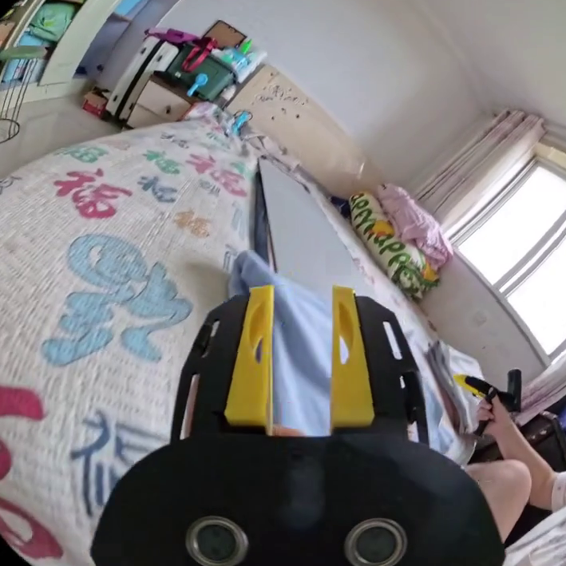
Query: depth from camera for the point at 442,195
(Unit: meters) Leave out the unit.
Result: 1.80
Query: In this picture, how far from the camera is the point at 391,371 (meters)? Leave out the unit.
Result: 0.07
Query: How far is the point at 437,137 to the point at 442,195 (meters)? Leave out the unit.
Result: 0.88
